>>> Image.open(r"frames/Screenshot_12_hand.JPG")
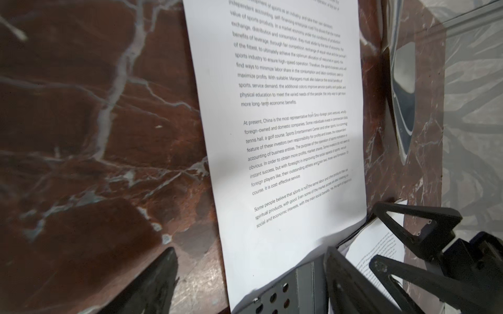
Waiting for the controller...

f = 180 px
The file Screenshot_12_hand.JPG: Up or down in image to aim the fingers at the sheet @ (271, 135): up
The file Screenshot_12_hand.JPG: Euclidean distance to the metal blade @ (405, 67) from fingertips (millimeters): 321
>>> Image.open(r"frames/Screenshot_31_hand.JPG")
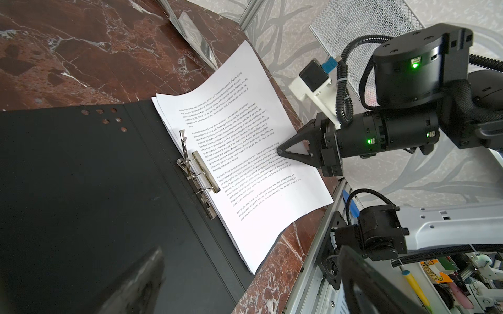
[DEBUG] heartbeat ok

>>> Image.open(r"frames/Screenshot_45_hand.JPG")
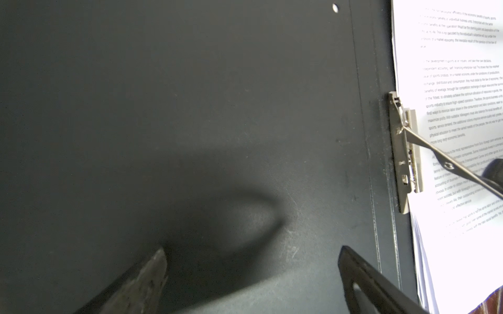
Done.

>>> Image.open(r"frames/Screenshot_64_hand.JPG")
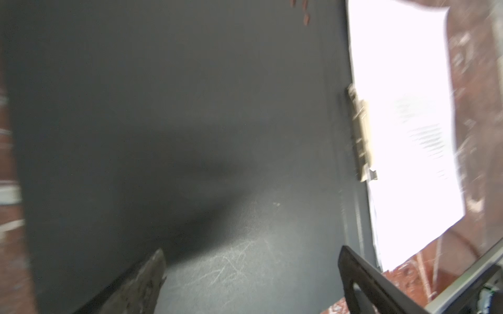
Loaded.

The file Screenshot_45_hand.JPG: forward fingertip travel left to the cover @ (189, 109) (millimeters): 42
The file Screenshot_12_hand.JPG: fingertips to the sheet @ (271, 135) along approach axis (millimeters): 76
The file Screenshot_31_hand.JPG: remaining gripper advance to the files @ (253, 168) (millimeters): 233
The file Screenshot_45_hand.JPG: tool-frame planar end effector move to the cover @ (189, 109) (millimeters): 34 left; 65 up
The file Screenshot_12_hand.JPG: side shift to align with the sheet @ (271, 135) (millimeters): 19 right
